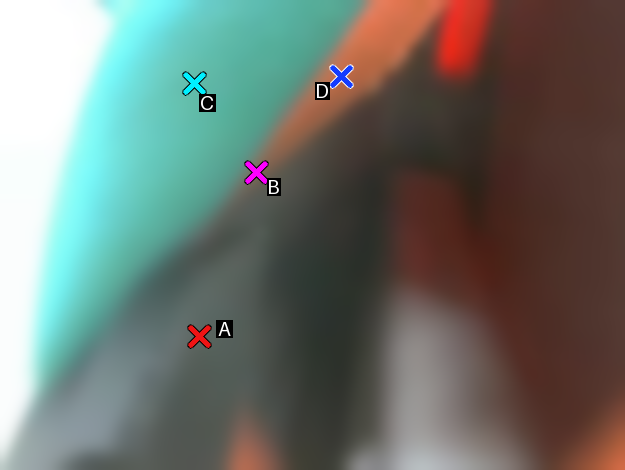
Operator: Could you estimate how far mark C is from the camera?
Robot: 8 cm
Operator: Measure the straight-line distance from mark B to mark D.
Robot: 2 cm
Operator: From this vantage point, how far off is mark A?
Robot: 8 cm
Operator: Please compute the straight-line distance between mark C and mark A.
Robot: 3 cm
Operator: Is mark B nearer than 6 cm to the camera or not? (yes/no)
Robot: no
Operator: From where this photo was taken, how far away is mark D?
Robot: 9 cm
